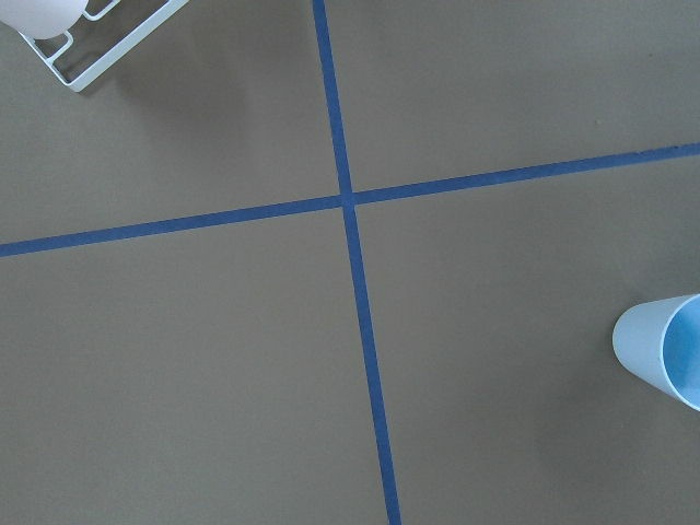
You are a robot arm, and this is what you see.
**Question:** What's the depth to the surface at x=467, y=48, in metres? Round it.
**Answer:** It's roughly 0.41 metres from the lens.

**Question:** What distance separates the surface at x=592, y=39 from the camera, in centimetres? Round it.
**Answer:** The surface at x=592, y=39 sits about 40 centimetres away.

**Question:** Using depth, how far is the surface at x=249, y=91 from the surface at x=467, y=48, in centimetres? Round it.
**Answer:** Roughly 18 centimetres.

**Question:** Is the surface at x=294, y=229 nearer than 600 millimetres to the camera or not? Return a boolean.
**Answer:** true

